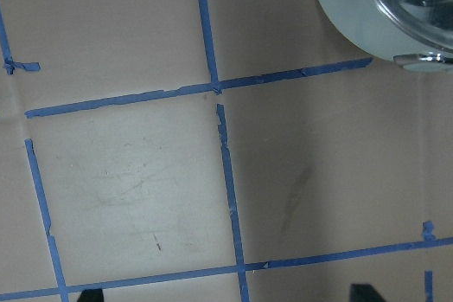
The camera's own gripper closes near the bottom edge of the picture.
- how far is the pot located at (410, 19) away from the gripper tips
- About 0.293 m
